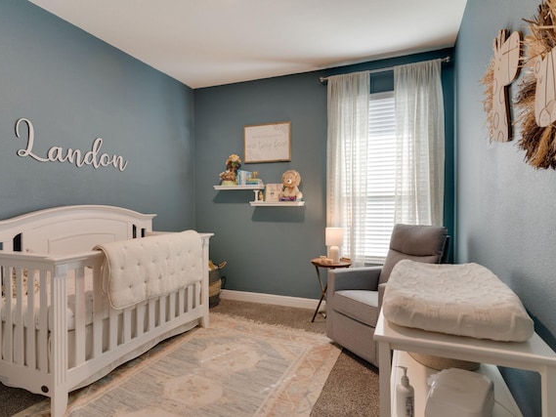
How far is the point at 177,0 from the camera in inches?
86.2

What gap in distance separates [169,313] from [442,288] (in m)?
2.15

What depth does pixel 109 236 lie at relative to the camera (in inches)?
107

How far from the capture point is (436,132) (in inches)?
110

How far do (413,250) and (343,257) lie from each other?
827mm

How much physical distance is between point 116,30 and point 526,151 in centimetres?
294

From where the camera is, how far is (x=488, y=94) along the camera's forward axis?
150 centimetres

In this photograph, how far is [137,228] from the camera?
2.98 m

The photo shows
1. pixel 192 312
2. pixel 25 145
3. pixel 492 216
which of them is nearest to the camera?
pixel 492 216

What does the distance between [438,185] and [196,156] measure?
108 inches

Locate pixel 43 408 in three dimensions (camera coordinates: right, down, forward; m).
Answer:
(-1.26, 1.08, 1.75)

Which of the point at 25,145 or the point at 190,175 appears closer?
the point at 25,145

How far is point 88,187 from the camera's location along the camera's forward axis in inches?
105

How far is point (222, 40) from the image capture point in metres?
2.74

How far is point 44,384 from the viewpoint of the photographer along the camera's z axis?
1.72 meters

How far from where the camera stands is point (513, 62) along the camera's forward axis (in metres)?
1.17

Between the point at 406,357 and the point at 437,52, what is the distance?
2.74m

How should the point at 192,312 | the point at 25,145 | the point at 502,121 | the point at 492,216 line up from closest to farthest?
the point at 502,121 → the point at 492,216 → the point at 25,145 → the point at 192,312

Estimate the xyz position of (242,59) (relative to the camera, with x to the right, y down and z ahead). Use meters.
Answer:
(-0.34, -1.46, 3.09)

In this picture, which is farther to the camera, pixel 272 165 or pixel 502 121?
pixel 272 165

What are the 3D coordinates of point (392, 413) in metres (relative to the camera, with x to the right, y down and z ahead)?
(0.40, 0.72, 1.09)

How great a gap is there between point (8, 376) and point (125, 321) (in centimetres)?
63

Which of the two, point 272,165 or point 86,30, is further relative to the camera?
point 272,165
